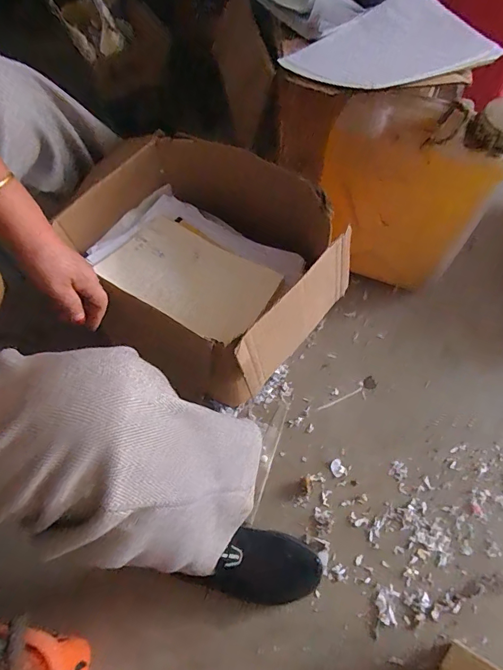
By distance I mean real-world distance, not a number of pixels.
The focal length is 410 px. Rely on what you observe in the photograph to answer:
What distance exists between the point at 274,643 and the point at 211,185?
716mm

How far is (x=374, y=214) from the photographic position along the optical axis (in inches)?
26.36

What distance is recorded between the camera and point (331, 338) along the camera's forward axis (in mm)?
789

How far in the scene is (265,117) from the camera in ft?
3.38

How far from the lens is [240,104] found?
101.3 cm

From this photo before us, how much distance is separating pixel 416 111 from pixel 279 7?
0.28 meters

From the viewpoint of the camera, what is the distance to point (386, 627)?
1.914 feet

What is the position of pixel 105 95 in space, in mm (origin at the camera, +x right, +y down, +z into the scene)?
(-366, -602, 1028)

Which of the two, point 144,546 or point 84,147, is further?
point 84,147

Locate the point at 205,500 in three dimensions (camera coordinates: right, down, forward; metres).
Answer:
(-0.045, 0.159, 0.394)

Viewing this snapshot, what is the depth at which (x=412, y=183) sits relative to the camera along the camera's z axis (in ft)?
1.92

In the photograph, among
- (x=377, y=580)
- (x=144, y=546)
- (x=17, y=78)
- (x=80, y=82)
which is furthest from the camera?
(x=80, y=82)

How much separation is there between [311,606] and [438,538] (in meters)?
0.22

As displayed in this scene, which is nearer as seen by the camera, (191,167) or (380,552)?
(380,552)

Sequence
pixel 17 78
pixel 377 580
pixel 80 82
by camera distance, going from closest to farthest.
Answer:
pixel 17 78
pixel 377 580
pixel 80 82

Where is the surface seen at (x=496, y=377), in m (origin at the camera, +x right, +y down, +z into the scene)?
(0.440, 0.077, 0.735)

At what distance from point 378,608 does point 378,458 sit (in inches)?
8.37

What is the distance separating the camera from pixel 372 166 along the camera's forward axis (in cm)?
60.7

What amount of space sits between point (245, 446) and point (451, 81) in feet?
1.85

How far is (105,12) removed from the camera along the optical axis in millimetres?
890

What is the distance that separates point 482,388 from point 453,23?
60.1 cm

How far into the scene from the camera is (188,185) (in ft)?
2.39

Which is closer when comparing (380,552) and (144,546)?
(144,546)
